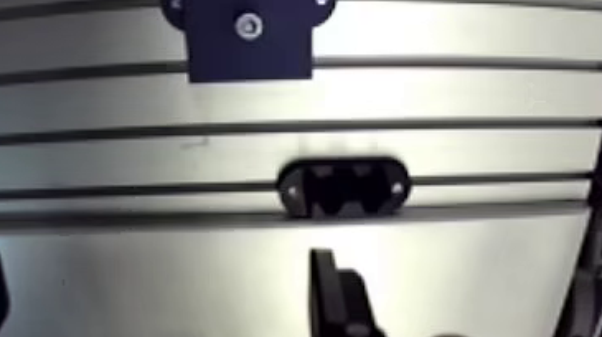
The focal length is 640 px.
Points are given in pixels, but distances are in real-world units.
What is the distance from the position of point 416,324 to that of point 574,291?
0.531ft

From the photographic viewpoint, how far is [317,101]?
0.462 meters

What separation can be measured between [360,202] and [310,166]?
0.152 ft

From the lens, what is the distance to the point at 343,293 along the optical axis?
5.74 inches

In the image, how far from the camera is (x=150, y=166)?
47.6 centimetres

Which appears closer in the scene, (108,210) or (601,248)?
(108,210)

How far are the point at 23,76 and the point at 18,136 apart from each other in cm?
5.1

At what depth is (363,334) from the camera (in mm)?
123

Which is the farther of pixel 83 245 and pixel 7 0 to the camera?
pixel 83 245

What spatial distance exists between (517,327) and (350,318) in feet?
1.623

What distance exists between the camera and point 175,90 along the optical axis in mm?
450

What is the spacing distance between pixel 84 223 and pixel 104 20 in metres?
0.170

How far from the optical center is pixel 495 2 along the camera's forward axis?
0.438 meters

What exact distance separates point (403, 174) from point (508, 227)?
4.36 inches

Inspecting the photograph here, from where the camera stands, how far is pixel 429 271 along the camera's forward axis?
0.530 metres

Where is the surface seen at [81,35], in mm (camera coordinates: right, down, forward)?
(-154, -95, 422)

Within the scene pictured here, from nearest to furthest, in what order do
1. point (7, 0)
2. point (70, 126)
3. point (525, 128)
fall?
point (7, 0), point (70, 126), point (525, 128)

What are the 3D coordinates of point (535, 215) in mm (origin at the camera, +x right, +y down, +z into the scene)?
(200, 39, 514)

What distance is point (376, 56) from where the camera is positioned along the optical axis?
0.454m

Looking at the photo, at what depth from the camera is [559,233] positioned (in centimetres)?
52.3

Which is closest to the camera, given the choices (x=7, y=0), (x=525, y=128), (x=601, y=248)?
(x=7, y=0)

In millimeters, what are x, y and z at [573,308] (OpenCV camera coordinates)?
(267, 134, 567)
